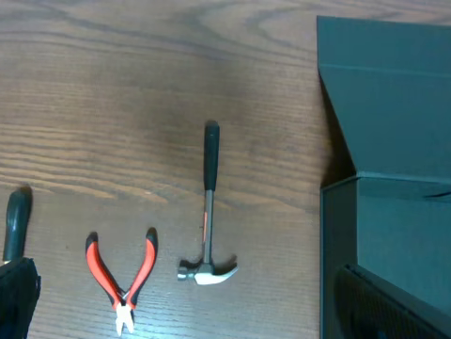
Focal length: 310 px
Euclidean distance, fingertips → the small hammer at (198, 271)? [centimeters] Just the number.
24.7
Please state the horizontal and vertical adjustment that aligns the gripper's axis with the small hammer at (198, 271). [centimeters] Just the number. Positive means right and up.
[1.3, -17.2]
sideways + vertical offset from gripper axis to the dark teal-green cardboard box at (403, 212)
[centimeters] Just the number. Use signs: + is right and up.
[25.3, -12.8]
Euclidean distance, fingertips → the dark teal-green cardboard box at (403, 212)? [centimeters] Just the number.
36.2
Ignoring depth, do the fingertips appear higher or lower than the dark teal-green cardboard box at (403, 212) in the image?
lower
